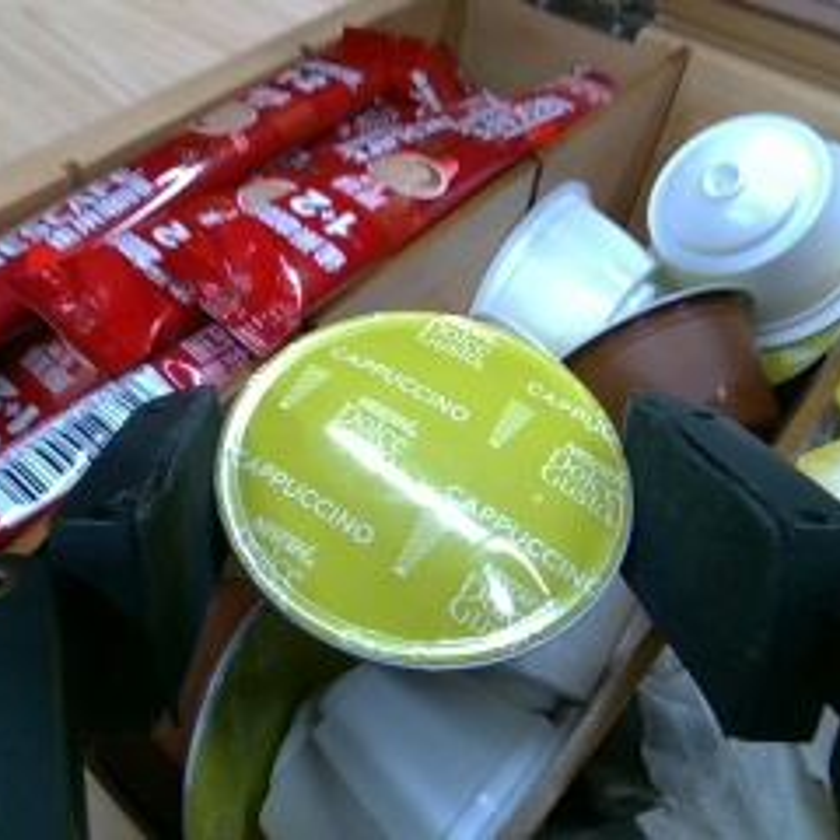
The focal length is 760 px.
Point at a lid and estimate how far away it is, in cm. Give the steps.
Location: (425, 495)
Edge pixels: (218, 490), (628, 490)
Size in pixels = 628 - 218 = 410 px
True size ≈ 4.6 cm
Distance = focal length · true size / size in pixels = 760 · 4.6 / 410 = 8.5 cm
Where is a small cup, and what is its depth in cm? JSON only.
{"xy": [677, 351], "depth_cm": 14.9}
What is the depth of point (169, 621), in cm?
7.2
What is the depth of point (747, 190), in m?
0.159
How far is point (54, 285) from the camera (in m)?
0.128
